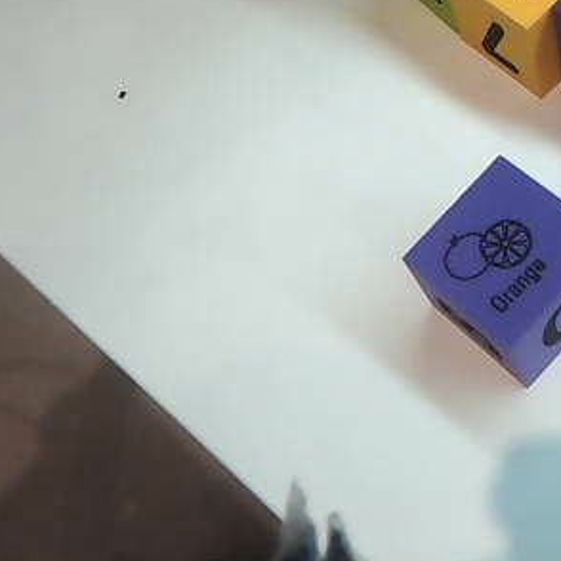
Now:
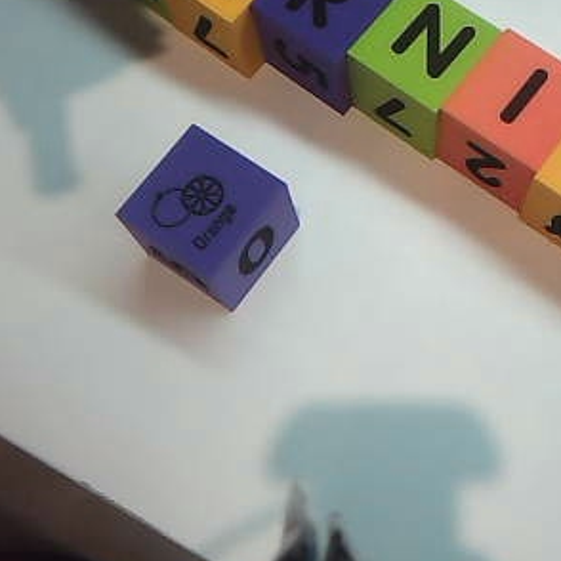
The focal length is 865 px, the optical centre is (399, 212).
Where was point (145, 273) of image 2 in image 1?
[430, 331]
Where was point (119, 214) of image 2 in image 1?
[406, 258]
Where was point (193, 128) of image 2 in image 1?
[500, 160]
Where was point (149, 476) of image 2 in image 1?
out of view
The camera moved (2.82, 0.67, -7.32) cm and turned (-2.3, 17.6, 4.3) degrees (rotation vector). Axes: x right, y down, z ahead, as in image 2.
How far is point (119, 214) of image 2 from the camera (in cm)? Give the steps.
In image 1: (406, 258)
Lens distortion: small
With the camera's turn undone = (406, 258) rotated by (2.3, -17.6, -4.3) degrees = (135, 234)
Parallax in y = 234 - 214 = 20 px
Pixels from centre = 234 - 212 = 22 px
Depth = (focal length × move down - pixels from centre × move ahead) / parallax = (865 × 0.67 - 22 × (-7.32)) / 20 = (579.55 - (-161.04)) / 20 = 740.59 / 20 = 37.0 cm
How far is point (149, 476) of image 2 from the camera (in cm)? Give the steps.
In image 1: out of view, so can't triangulate
Depth by eye ≈ 37.7 cm
